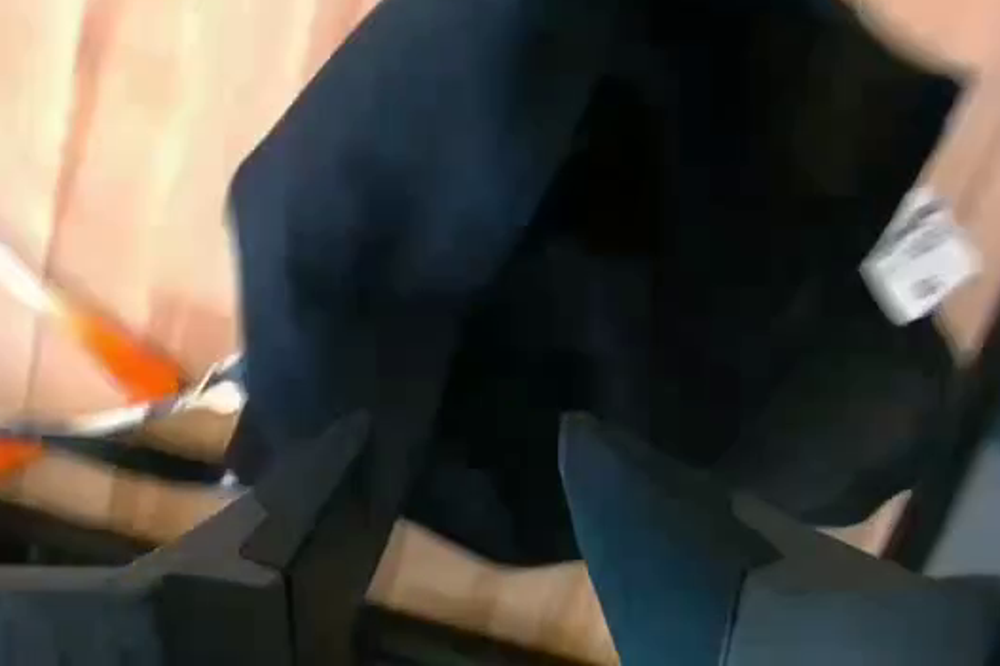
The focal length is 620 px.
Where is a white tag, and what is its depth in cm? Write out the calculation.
Location: (923, 260)
Endpoints: (874, 291), (954, 222)
Size in the image = √((954 - 874)² + (291 - 222)²) = 106 px
True size ≈ 3.9 cm
Distance = focal length · true size / size in the image = 620 · 3.9 / 106 = 22.8 cm
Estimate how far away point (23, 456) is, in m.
0.278
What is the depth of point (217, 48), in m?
0.236
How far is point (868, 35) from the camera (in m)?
0.211
